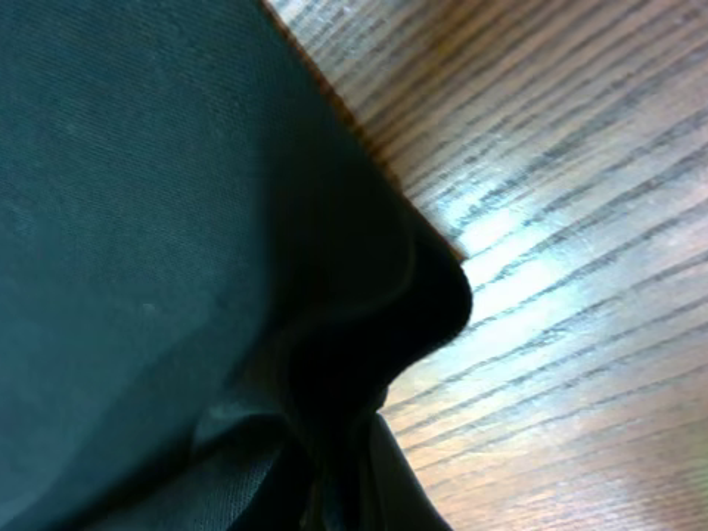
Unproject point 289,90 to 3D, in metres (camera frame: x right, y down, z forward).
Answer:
(-0.012, -0.033, 0.090)

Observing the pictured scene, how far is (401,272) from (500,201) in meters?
0.03

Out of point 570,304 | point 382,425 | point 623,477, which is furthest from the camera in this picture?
point 623,477

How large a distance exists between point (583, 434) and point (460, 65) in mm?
107

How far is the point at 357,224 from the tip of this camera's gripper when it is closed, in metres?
0.04

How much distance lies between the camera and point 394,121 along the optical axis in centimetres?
9.1

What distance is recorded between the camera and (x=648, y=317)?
0.11 m

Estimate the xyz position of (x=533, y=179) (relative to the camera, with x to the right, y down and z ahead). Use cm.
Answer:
(3.5, -1.7, 9.4)

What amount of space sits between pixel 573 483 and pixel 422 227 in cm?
10.2

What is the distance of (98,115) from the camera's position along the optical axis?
9.6 centimetres

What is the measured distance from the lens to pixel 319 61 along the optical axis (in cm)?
8.6

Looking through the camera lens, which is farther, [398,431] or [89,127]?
[398,431]

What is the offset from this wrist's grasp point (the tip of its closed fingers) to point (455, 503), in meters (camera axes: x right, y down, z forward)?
(0.037, 0.046, 0.068)

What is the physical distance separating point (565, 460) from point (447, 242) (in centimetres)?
8.4

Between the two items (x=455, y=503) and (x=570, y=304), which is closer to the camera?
(x=570, y=304)

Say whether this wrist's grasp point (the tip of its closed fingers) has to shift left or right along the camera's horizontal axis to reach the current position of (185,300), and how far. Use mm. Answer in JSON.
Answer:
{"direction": "left", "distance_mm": 40}

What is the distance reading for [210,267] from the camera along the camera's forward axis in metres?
0.12

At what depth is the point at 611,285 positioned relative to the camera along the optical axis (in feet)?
0.35

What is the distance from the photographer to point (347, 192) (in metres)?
0.10

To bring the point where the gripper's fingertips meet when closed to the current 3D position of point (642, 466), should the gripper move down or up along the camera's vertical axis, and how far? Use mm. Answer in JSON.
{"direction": "down", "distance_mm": 24}

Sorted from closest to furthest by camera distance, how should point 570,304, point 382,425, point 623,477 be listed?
point 382,425
point 570,304
point 623,477

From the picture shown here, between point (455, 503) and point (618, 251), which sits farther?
point (455, 503)

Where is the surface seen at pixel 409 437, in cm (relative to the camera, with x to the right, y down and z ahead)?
(1.7, 5.2, 14.5)

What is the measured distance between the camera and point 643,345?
0.375 feet

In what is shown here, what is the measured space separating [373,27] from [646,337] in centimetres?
9.2

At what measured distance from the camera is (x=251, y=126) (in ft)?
0.31
